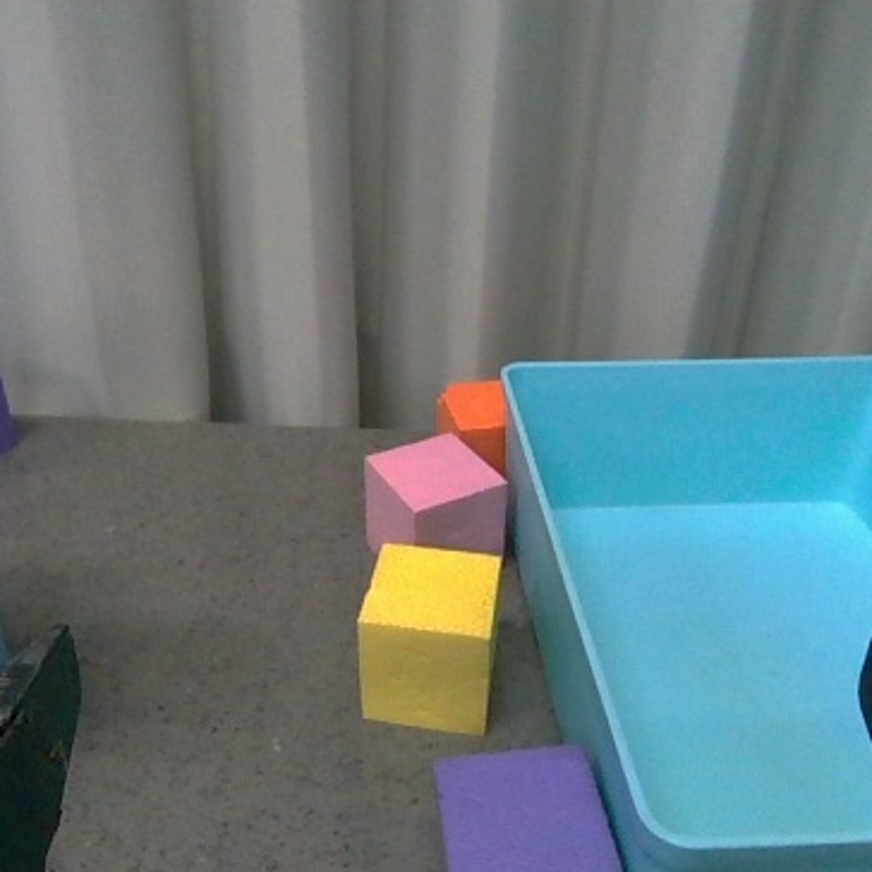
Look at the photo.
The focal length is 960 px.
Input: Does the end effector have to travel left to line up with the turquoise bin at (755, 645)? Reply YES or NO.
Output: NO
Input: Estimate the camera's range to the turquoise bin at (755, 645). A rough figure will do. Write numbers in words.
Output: Forty-nine centimetres
